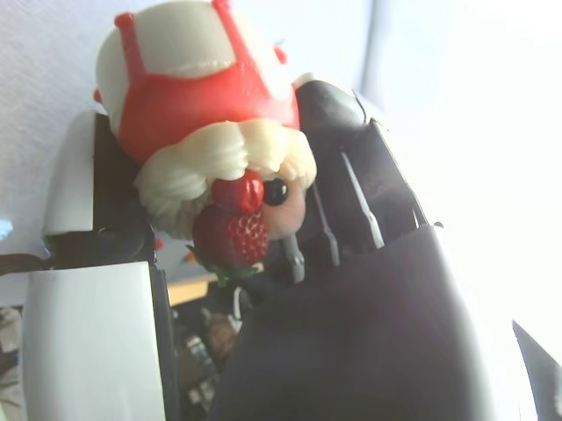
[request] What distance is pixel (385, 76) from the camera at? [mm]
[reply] Approximately 405 millimetres.
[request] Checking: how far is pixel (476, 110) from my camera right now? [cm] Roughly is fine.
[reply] The depth is 34 centimetres.
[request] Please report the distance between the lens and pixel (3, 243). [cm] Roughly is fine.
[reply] Approximately 28 centimetres.
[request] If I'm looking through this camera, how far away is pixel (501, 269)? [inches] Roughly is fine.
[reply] 20 inches or so.
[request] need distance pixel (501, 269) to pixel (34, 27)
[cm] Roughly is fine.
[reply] About 65 centimetres.
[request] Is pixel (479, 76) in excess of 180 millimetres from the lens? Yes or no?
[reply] Yes.
